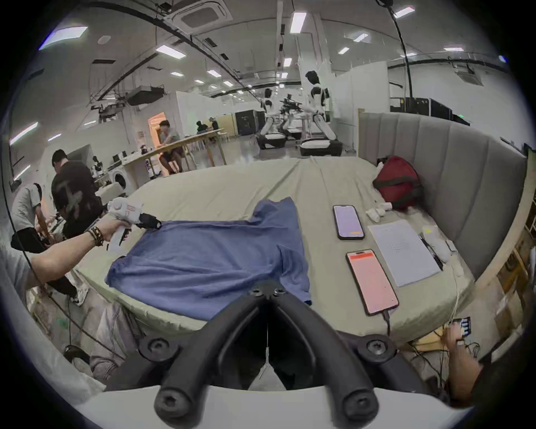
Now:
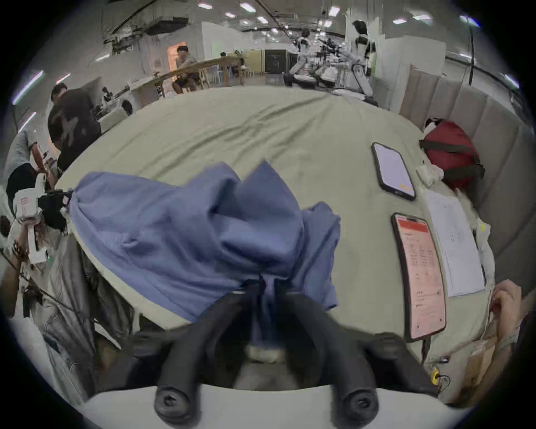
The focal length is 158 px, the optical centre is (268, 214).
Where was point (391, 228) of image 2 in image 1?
[346, 262]
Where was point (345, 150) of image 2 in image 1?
[314, 220]
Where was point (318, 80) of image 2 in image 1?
[287, 134]
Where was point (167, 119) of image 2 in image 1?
[179, 207]
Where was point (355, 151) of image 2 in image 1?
[321, 218]
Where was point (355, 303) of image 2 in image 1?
[330, 303]
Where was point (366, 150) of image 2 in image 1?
[329, 212]
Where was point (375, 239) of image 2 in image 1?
[336, 271]
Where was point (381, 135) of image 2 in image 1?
[340, 193]
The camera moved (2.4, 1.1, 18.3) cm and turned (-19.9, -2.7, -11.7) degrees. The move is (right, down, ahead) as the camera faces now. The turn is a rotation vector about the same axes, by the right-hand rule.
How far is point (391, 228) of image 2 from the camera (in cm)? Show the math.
In image 1: (346, 262)
Lens distortion: too large to triangulate
Depth ≈ 16.7 cm
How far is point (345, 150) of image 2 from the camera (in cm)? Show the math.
In image 1: (314, 220)
Lens distortion: too large to triangulate
Depth ≈ 27.0 cm
